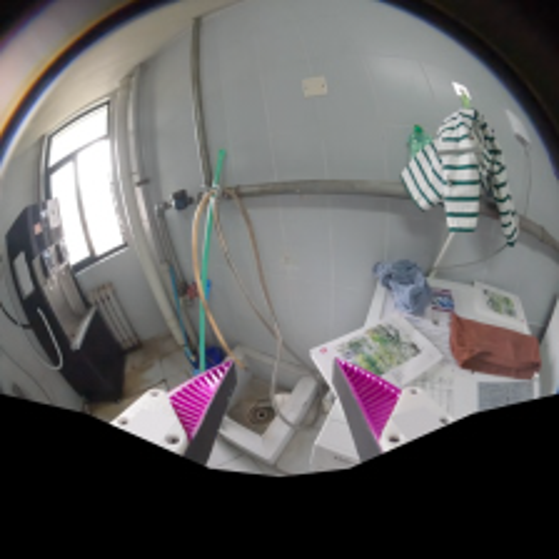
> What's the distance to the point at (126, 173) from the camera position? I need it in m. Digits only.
1.16
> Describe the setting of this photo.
A tiled utility or wash room
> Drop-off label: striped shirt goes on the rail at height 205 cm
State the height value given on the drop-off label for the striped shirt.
The label gives a height of 205 cm.
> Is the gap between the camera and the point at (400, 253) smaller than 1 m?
Yes.
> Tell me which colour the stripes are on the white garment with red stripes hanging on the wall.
The stripes are dark green, not red.
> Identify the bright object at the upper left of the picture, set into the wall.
It is a window with a dark frame.
